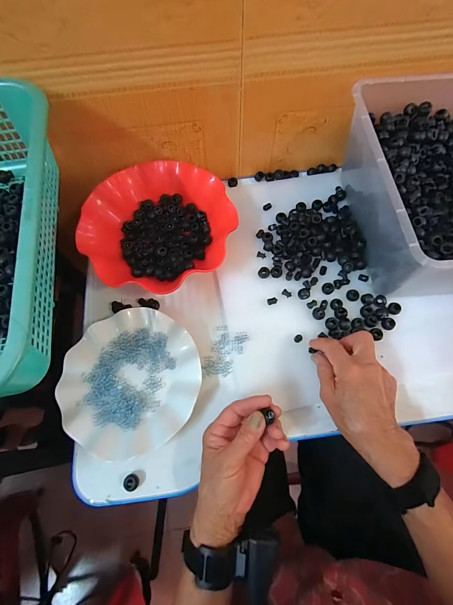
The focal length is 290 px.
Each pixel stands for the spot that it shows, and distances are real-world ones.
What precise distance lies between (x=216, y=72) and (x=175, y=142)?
0.113m

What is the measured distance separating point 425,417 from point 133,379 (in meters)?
0.390

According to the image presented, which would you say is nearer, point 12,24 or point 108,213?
point 12,24

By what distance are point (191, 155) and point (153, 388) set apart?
1.223ft

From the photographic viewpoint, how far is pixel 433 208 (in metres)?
0.391

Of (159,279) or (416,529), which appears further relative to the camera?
(159,279)

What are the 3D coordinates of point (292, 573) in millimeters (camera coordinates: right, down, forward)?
(84, 342, 363)

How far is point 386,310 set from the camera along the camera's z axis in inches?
16.12

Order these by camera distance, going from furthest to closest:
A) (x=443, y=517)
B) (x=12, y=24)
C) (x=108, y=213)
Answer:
1. (x=108, y=213)
2. (x=12, y=24)
3. (x=443, y=517)

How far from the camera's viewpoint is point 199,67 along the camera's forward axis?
0.365 m

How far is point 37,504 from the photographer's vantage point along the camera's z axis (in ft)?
3.035

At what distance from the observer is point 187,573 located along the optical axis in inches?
11.79

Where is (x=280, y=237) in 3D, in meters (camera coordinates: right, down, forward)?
(0.087, -0.105, 0.462)

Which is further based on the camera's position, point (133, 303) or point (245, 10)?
point (133, 303)

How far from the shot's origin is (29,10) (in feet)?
0.983

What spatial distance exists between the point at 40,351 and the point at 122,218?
0.885 ft

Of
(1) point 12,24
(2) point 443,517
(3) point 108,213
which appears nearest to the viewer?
(2) point 443,517

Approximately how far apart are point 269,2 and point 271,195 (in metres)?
0.237

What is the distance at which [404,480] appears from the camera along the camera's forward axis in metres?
0.284

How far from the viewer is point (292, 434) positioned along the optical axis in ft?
1.193

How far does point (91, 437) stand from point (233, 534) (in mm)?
197

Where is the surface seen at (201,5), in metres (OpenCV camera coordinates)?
(-0.027, -0.324, 0.313)

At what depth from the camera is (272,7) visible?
319mm
